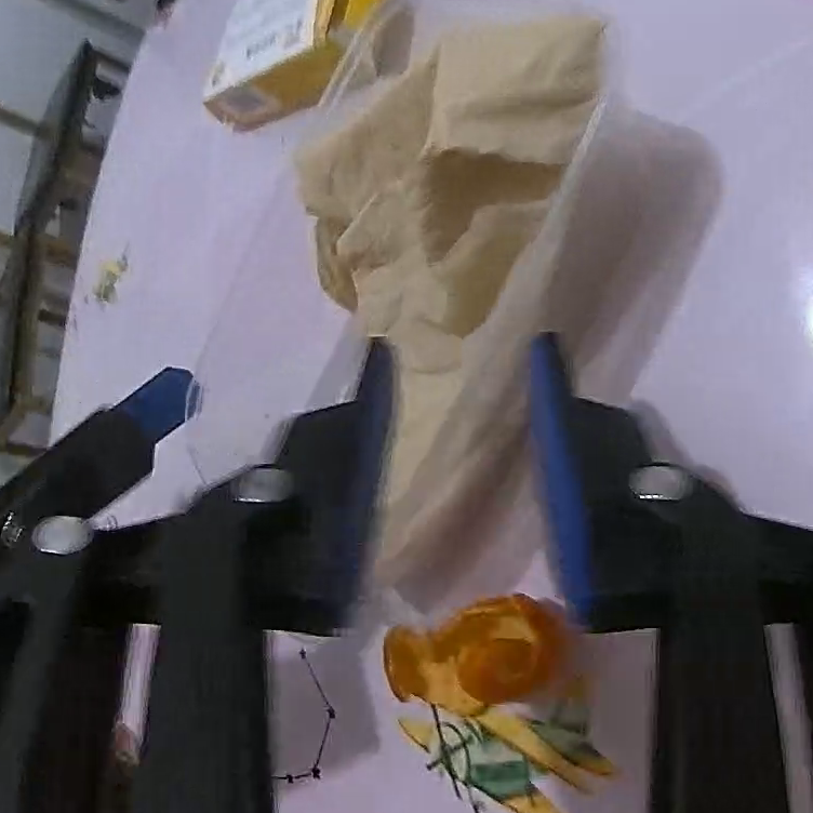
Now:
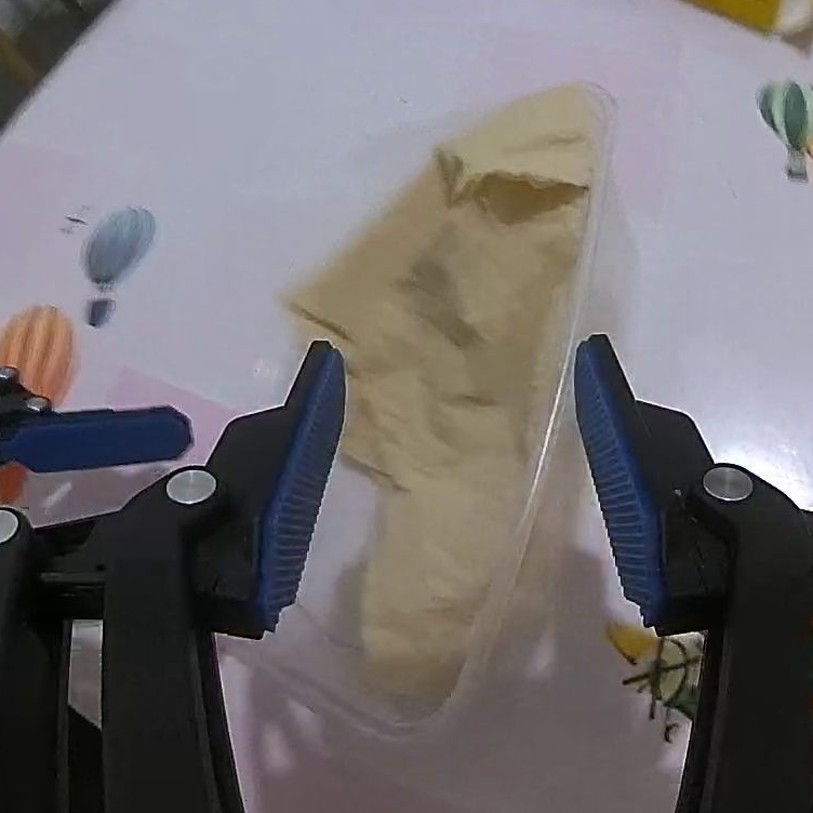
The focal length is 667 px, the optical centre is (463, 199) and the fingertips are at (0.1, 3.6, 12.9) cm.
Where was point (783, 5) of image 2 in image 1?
[350, 52]
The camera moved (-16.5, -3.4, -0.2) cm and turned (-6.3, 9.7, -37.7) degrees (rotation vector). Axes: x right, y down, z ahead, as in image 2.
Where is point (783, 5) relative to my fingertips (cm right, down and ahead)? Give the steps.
In image 1: (350, 52)
Lens distortion: too large to triangulate
Depth by eye ≈ 24.9 cm
Right of the camera ≈ 13.5 cm
Down from the camera ≈ -8.1 cm
Offset = (right, down, depth) − fingertips = (13.5, -8.1, 24.9) − (0.1, 3.6, 12.9) = (13.4, -11.7, 12.0) cm
Between the fingers? no
